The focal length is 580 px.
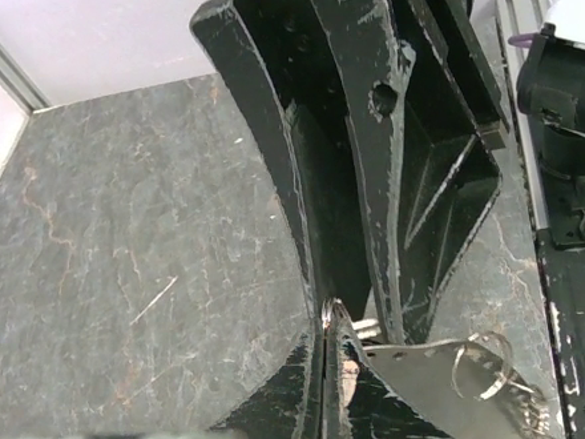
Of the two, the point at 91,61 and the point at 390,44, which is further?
the point at 91,61

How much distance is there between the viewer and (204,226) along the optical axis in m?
0.66

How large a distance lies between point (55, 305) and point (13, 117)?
1.321 feet

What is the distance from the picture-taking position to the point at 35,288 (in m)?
0.69

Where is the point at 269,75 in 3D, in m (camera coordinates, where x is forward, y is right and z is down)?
(0.180, -0.007, -0.044)

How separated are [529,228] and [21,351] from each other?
0.55 meters

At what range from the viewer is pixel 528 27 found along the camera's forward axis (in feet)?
2.26

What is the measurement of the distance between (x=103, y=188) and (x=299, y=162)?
630mm

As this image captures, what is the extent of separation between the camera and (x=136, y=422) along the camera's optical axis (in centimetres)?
53.5

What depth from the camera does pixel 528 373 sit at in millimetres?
443

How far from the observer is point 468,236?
190 mm

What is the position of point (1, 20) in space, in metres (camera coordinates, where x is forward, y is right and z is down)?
(0.864, -0.410, -0.280)

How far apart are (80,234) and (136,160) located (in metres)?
0.12

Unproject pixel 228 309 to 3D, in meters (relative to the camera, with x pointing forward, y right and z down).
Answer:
(0.582, -0.064, 0.091)

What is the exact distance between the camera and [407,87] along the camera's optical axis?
164mm

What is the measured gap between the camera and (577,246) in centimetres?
49.3

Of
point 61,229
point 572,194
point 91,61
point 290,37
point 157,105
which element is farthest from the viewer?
point 91,61

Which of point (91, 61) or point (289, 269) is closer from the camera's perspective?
point (289, 269)

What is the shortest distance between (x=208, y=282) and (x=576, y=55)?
40.2cm

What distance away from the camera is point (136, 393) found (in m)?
0.56

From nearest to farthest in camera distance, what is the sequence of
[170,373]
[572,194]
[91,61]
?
[572,194] → [170,373] → [91,61]

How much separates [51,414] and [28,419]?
0.03 metres

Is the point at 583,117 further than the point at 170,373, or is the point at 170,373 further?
the point at 170,373
